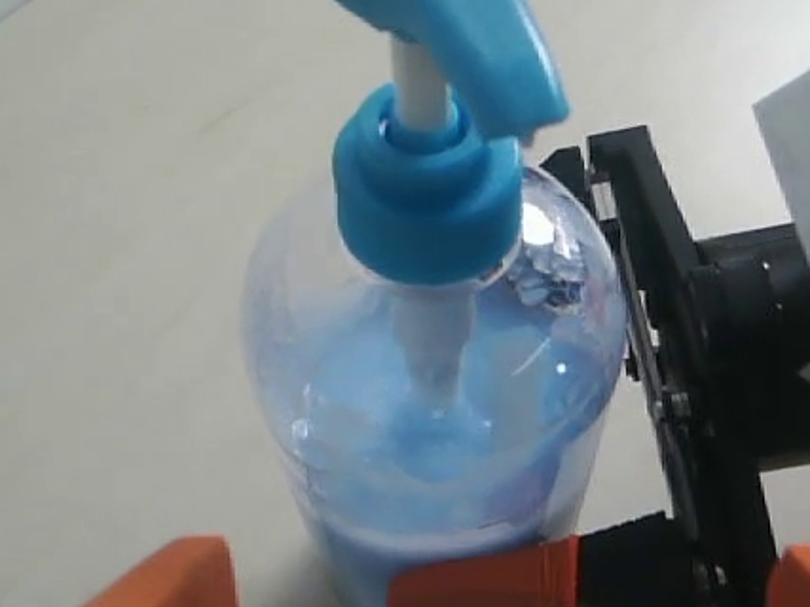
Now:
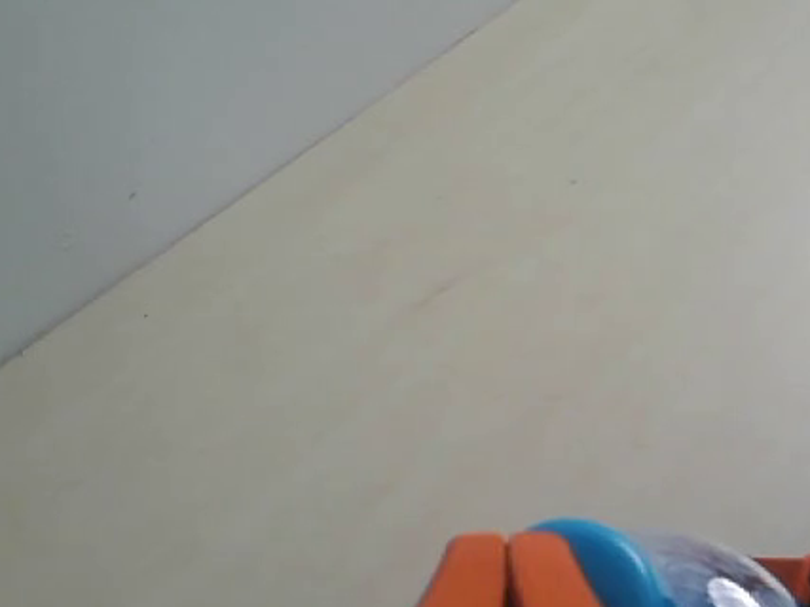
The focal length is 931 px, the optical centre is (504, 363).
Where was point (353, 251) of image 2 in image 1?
[148, 121]
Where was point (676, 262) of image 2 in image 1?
hidden
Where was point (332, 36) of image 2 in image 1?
out of view
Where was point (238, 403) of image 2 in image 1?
[23, 284]
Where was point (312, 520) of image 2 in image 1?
[114, 397]
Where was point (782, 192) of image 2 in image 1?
[601, 41]
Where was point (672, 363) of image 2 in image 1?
hidden
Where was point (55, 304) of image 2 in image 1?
out of view
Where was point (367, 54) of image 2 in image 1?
out of view
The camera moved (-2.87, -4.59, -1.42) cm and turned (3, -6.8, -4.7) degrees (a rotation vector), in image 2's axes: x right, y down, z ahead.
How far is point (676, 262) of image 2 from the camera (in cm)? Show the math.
In image 1: hidden, so can't triangulate
Depth ≈ 48.9 cm
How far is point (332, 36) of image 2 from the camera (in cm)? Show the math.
In image 1: out of view, so can't triangulate
Depth ≈ 55.8 cm
